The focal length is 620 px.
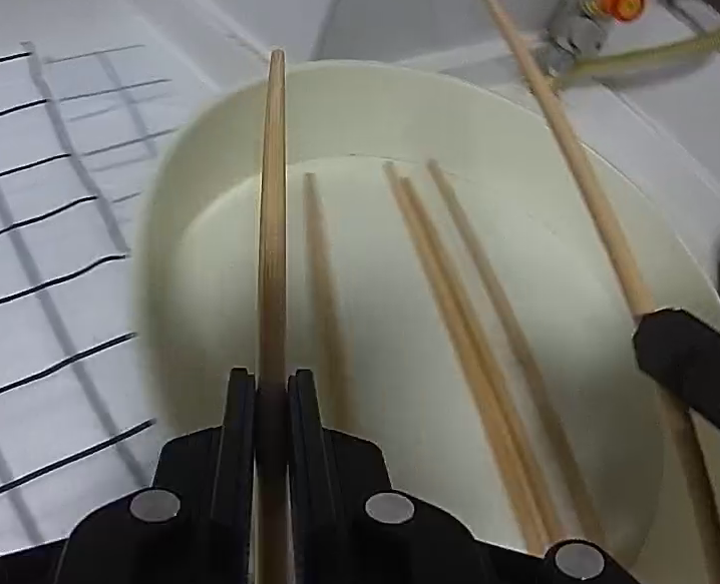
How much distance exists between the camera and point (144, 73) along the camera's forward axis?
34.4 centimetres

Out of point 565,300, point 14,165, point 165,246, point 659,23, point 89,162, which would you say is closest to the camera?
point 165,246

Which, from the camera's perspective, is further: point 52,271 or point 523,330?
point 523,330

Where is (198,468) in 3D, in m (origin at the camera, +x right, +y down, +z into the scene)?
(-0.024, 0.027, 0.089)

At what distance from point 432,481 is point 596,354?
13.1 centimetres

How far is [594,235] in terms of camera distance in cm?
34.9

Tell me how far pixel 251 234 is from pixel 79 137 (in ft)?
0.390

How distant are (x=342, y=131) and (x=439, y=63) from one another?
146 millimetres

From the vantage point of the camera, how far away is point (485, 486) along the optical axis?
0.821ft

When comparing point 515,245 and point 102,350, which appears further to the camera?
point 515,245

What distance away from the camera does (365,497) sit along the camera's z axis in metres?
0.087

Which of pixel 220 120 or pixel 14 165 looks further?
pixel 14 165

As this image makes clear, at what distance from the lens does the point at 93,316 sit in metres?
0.248

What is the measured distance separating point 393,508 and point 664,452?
26.7cm

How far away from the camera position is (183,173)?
0.768 ft

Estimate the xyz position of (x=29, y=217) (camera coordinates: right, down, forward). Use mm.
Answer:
(-159, -34, 264)

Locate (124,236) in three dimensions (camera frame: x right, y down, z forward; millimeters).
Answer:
(-112, -26, 279)

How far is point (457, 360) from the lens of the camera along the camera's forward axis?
0.932ft

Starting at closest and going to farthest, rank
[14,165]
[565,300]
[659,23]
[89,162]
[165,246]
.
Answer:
[165,246] < [14,165] < [89,162] < [565,300] < [659,23]

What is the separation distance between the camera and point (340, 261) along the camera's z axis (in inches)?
11.51

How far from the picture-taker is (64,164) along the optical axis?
0.955 ft

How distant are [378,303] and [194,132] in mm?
115

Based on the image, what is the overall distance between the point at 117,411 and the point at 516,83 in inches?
17.94
